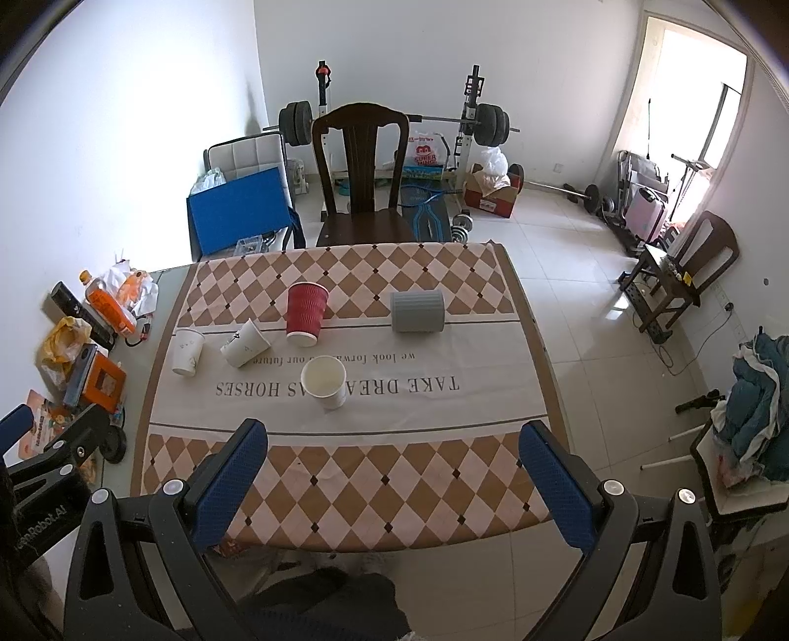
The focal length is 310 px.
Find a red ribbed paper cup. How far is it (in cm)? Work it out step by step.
Position in the image: (308, 299)
Endpoints: (303, 346), (309, 282)
Span in pixels = √((309 − 303)² + (346 − 282)²) = 64 px
Real span ≈ 13.1 cm
Distance = focal length × real span ÷ span in pixels = 310 × 13.1 ÷ 64 = 63.5 cm
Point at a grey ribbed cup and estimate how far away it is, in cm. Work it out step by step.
Position in the image: (414, 310)
Endpoints: (391, 313), (444, 310)
Span in pixels = √((444 − 391)² + (313 − 310)²) = 53 px
Real span ≈ 10.1 cm
Distance = focal length × real span ÷ span in pixels = 310 × 10.1 ÷ 53 = 59.1 cm
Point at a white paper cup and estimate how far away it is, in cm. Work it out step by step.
Position in the image: (321, 374)
Endpoints: (312, 396), (343, 365)
Span in pixels = √((343 − 312)² + (396 − 365)²) = 44 px
Real span ≈ 7.5 cm
Distance = focal length × real span ÷ span in pixels = 310 × 7.5 ÷ 44 = 52.8 cm
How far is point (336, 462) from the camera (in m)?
0.488
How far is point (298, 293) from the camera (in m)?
0.588
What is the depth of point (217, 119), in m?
1.109
